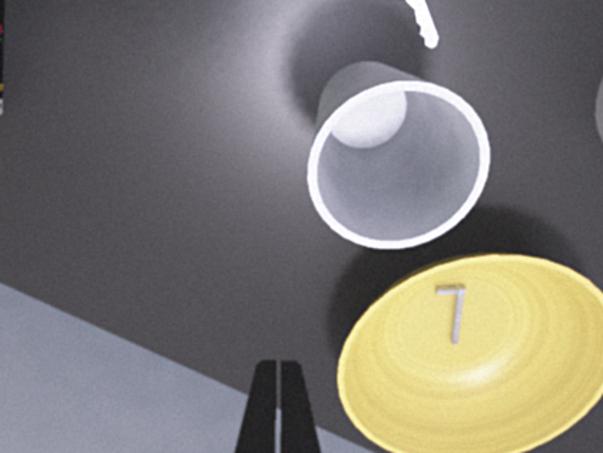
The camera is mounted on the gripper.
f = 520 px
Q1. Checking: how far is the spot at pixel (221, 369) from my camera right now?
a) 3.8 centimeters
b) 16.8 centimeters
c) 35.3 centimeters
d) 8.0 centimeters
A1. c

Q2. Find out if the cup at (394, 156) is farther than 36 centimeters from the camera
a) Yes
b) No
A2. b

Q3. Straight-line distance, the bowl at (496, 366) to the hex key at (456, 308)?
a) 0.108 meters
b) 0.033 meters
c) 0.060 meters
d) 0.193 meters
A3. c

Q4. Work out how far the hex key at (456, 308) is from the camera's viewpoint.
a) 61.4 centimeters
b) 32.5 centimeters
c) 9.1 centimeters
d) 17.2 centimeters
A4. b

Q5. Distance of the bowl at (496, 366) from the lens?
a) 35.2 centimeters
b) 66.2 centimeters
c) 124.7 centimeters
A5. a

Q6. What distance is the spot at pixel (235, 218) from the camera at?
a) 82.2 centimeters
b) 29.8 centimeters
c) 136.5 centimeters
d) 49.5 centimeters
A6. b

